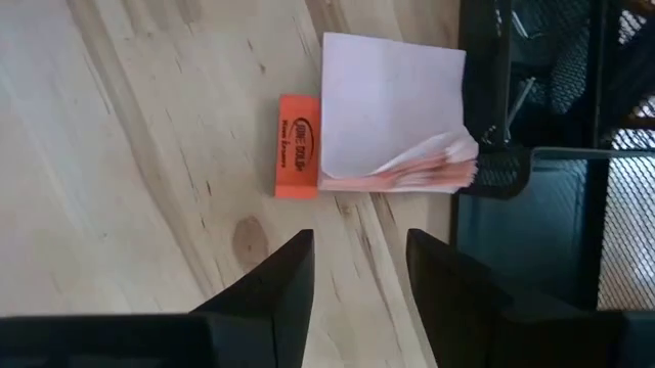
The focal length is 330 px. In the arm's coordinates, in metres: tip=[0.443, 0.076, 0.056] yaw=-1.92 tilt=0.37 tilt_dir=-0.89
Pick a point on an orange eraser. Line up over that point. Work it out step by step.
Orange eraser: pixel (297, 145)
Going straight down, the gripper lands at: (334, 218)
Error right in the image ≈ -0.018 m
Error up in the image ≈ 0.035 m
Image right, in the arm's axes = (cos(yaw), sin(yaw)) = (cos(-1.92), sin(-1.92)) = (-0.342, -0.940)
Image up, in the arm's axes = (-sin(yaw), cos(yaw)) = (0.940, -0.342)
Move = error right * image right + error up * image up = -0.018 * (-0.342, -0.940) + 0.035 * (0.940, -0.342) = (0.039, 0.005) m
New position = tip + move = (0.443, 0.076) + (0.039, 0.005) = (0.482, 0.081) m
Distance to move = sqrt(0.039^2 + 0.005^2) = 0.039 m
Lined up before the move (within 0.02 m)? 0.039 >= 0.02, so no
